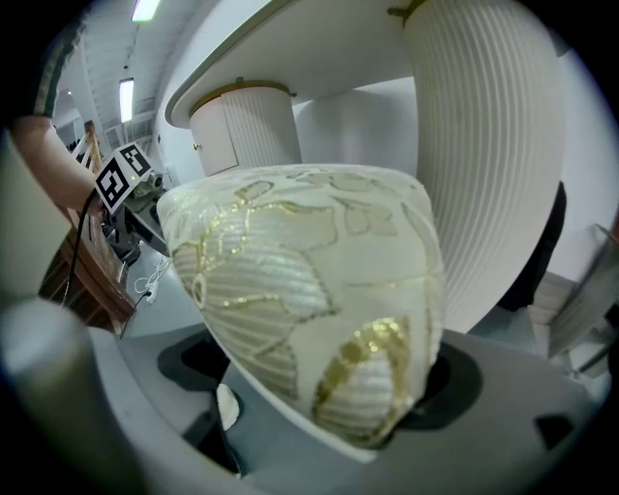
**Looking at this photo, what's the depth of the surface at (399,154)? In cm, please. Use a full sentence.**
From where the picture was taken, the surface at (399,154) is about 49.4 centimetres away.

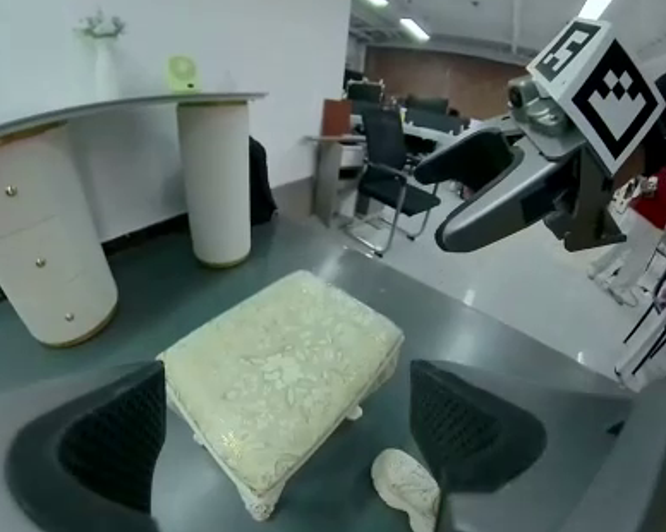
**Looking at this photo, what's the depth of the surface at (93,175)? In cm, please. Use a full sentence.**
From where the picture was taken, the surface at (93,175) is about 82.8 centimetres away.

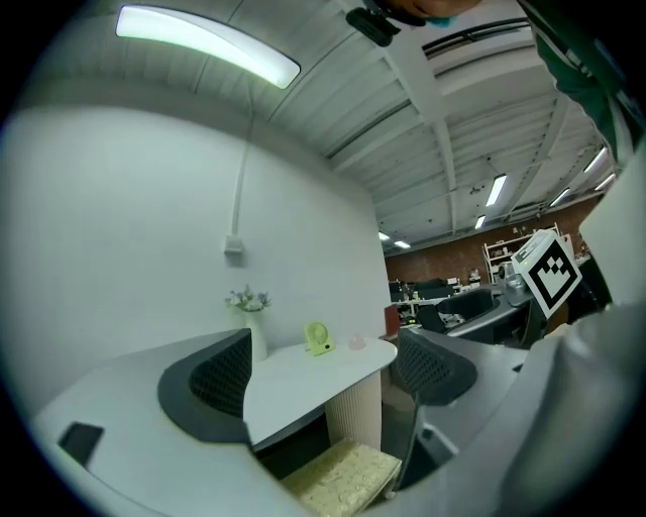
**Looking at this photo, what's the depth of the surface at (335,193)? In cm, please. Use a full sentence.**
From where the picture was taken, the surface at (335,193) is about 162.3 centimetres away.

